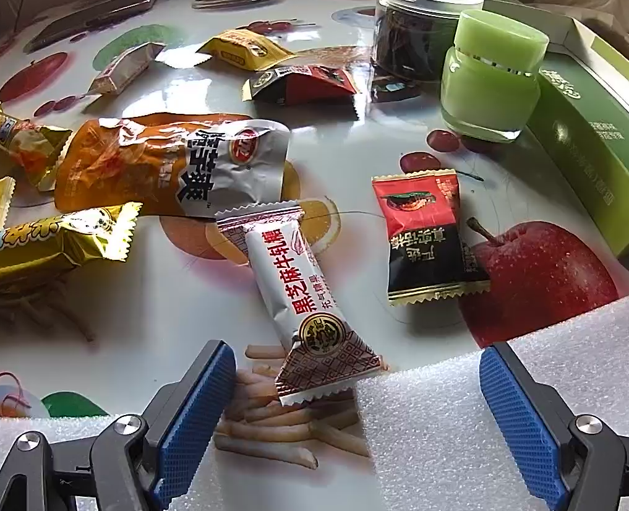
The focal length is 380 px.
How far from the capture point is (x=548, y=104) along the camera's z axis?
0.17 meters

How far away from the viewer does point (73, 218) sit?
0.13 metres

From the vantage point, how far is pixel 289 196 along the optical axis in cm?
16.4

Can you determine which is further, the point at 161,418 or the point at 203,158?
the point at 203,158

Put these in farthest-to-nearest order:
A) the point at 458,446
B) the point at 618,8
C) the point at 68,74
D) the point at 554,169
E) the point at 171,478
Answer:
the point at 618,8 → the point at 68,74 → the point at 554,169 → the point at 458,446 → the point at 171,478

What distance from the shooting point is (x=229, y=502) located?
97mm

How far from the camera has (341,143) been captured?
184 mm

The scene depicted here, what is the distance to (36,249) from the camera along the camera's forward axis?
0.415 ft

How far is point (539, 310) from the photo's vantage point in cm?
13.1

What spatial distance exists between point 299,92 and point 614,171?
0.17 meters

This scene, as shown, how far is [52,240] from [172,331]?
0.06 metres

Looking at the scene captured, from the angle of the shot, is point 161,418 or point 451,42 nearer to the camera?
point 161,418

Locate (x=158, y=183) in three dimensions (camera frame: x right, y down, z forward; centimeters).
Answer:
(-7.0, -3.1, 15.8)

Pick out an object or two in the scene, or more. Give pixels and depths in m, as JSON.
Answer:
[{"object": "bench", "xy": [122, 364], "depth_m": 0.122}, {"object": "white candy bar", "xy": [304, 289], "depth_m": 0.118}]

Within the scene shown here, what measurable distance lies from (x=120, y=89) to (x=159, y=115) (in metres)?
0.07

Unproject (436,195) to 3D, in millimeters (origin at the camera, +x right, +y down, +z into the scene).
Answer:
(49, -24, 148)

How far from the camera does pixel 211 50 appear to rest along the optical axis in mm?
232

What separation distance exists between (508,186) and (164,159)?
0.17m
